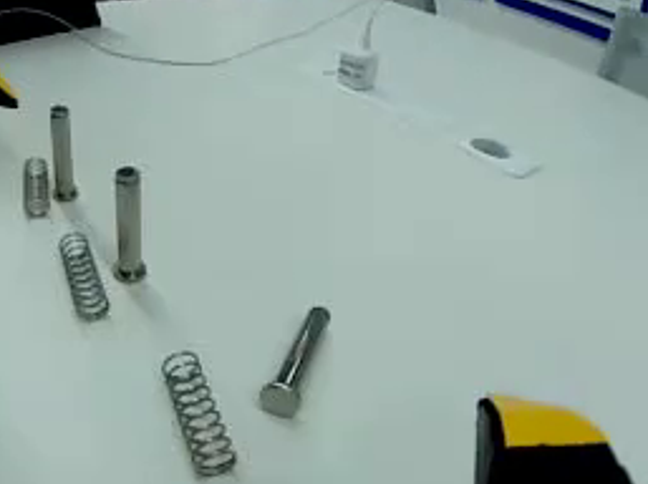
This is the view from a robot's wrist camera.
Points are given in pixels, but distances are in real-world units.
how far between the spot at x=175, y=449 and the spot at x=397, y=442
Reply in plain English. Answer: Between the spot at x=175, y=449 and the spot at x=397, y=442, the distance is 8.5 cm.
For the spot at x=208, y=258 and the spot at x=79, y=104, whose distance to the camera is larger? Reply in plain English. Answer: When the spot at x=208, y=258 and the spot at x=79, y=104 are compared by camera distance, the farther is the spot at x=79, y=104.
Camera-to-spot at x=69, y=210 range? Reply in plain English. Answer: The estimated depth of the spot at x=69, y=210 from the camera is 28.7 cm.
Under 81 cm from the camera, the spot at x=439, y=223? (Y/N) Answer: Y.
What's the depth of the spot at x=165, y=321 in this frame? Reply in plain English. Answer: The distance from the camera to the spot at x=165, y=321 is 23.3 cm.
